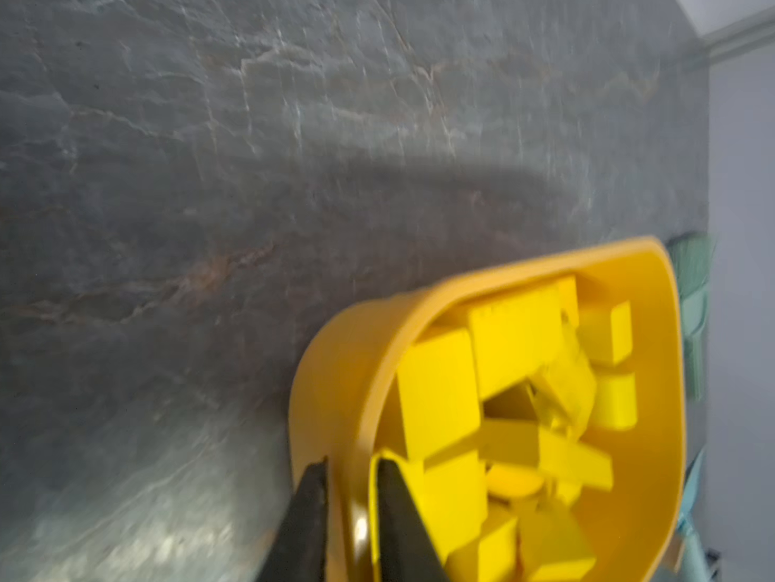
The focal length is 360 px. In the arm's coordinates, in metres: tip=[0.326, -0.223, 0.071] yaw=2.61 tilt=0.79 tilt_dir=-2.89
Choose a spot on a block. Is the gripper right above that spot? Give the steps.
Block: pixel (520, 443)
Spot straight below the gripper: (264, 427)
Offset right in the image ≈ 0.086 m
Offset up in the image ≈ -0.008 m
Image right, in the arm's axes = (cos(yaw), sin(yaw)) = (cos(2.61), sin(2.61)) = (-0.862, 0.507)
Image up, in the arm's axes = (-sin(yaw), cos(yaw)) = (-0.507, -0.862)
Move = offset right × image right + offset up × image up = 0.086 × (-0.862, 0.507) + (-0.008) × (-0.507, -0.862) = (-0.070, 0.050) m
New position = tip + move = (0.326, -0.223) + (-0.070, 0.050) = (0.256, -0.173) m
Distance to move = √((-0.070)² + 0.050²) = 0.086 m
Lined up (within 0.02 m)? 0.086 ≥ 0.02, so no
